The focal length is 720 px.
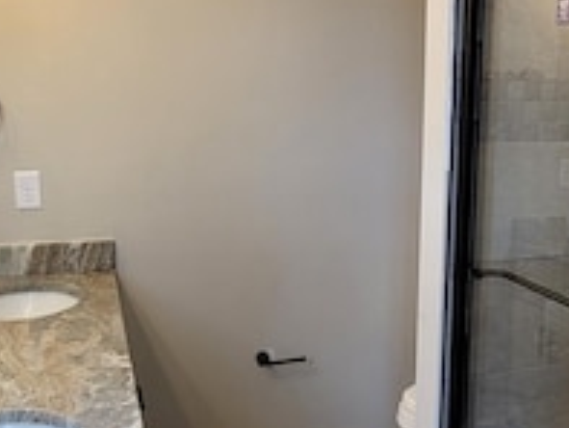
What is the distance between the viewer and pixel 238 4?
102 inches

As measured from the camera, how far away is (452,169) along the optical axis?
1.77m

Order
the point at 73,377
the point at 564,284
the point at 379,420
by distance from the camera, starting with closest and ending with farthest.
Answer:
the point at 73,377
the point at 564,284
the point at 379,420

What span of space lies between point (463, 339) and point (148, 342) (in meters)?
1.30

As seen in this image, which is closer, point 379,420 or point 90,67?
point 90,67

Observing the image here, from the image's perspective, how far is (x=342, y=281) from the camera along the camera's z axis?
2.86 m

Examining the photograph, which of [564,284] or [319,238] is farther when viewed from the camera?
[319,238]

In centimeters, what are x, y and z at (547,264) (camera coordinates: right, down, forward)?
(79, 15, 207)

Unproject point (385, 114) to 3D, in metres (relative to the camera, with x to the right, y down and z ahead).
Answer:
(0.41, -0.39, 2.78)

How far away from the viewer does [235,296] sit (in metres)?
2.78

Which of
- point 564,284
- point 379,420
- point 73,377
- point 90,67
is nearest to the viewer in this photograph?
point 73,377

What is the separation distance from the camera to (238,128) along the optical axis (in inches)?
105

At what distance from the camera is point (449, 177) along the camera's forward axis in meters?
1.78

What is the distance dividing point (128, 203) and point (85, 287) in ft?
1.11

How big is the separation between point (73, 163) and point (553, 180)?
5.22 ft

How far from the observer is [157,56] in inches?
101

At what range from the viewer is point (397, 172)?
2.82 metres

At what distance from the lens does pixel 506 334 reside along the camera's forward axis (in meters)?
2.01

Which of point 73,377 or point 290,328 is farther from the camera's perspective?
point 290,328

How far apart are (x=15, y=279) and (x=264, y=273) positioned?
854 millimetres

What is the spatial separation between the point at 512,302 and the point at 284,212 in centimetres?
102

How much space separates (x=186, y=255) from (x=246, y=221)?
25 cm

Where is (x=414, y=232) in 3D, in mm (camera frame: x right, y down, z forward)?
(542, 76, 2881)
